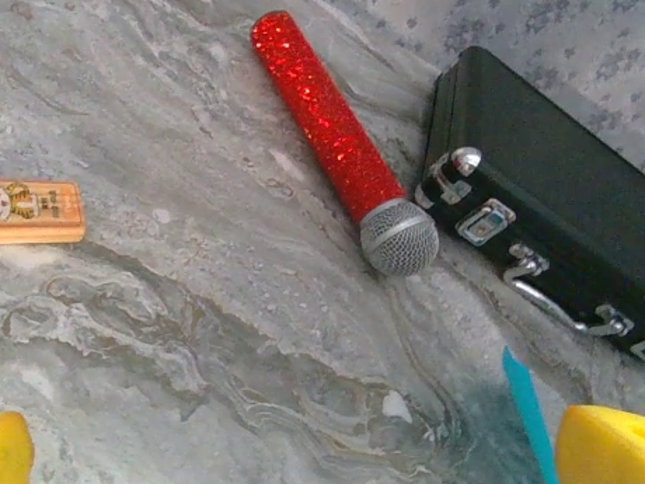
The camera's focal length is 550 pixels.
### Moving forward 500 mm along where it's aimed, does the hand stay short of the red cylinder seen at (365, 183)? Answer yes or no.
no

### how far ahead of the gripper tips is the black case seen at (579, 232) along its axis
309 mm

### What lateral offset do the fingertips have to make up to be aligned with the black case seen at (579, 232)?
right by 220 mm

### how far left or right do the fingers have to go to be in line with the red cylinder seen at (365, 183)
right by 51 mm

